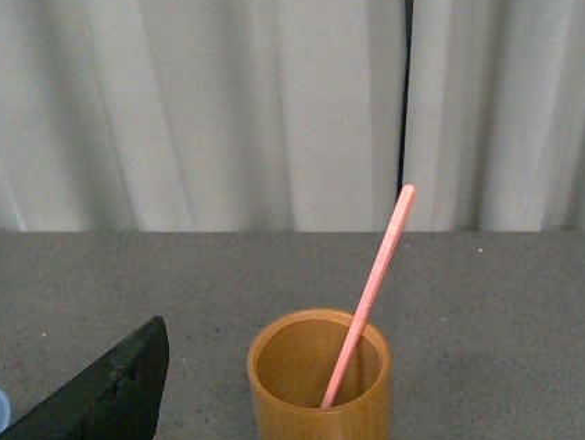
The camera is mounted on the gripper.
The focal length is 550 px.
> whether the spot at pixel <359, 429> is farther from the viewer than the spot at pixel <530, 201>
No.
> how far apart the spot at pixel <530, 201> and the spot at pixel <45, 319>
20.9 in.
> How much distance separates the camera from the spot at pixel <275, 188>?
26.7 in.
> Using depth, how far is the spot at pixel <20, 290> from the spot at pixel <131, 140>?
7.7 in.
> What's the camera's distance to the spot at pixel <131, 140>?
25.0 in.
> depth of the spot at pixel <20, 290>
23.8 in.
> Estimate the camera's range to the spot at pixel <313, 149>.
24.2 in.
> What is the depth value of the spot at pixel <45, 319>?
22.0 in.
